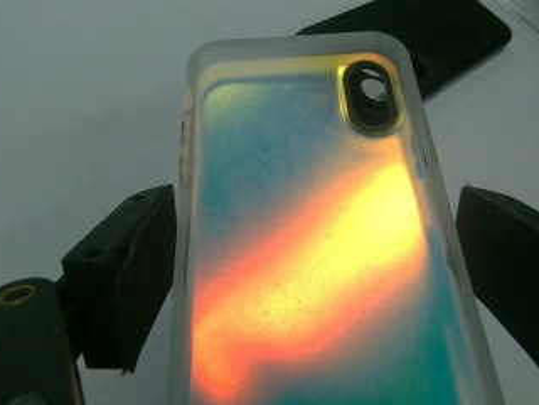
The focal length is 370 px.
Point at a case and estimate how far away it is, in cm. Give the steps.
Location: (317, 245)
Endpoints: (179, 218), (450, 218)
Span in the image = 450 − 179 = 271 px
Actual span ≈ 6.5 cm
Depth = focal length × actual span / span in the image = 370 × 6.5 / 271 = 8.9 cm
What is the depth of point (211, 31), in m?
0.22
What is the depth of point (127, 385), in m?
0.13
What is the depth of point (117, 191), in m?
0.16
